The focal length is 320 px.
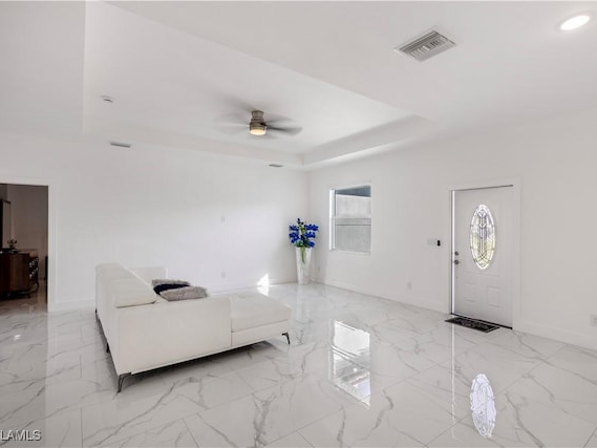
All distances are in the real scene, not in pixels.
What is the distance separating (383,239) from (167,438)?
4.52 meters

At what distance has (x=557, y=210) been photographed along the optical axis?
11.9ft

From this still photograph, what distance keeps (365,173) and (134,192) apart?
161 inches

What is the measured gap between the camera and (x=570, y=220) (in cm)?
354

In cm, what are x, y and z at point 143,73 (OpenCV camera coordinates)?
(-147, -142, 310)

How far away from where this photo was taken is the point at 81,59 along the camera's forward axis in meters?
2.43

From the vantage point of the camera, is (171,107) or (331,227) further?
(331,227)

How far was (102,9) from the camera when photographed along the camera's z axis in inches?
84.6

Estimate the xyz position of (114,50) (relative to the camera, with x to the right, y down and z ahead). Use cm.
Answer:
(-150, -141, 267)

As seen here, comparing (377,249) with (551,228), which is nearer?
(551,228)

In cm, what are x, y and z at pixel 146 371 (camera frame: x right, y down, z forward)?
(-136, 133, 293)

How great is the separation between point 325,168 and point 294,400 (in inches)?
205

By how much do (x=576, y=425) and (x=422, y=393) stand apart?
954 millimetres

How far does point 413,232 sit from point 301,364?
309cm

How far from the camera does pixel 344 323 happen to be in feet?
14.1

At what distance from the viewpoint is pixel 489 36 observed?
84.7 inches

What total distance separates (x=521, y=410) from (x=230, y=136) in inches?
192

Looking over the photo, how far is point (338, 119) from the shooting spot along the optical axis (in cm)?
441

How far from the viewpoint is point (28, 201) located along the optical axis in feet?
24.9

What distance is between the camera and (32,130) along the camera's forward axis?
4413mm

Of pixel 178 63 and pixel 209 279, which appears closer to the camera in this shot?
pixel 178 63

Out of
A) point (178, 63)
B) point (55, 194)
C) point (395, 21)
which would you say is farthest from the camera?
point (55, 194)

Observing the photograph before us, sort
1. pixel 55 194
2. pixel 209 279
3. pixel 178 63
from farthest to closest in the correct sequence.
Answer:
pixel 209 279 → pixel 55 194 → pixel 178 63
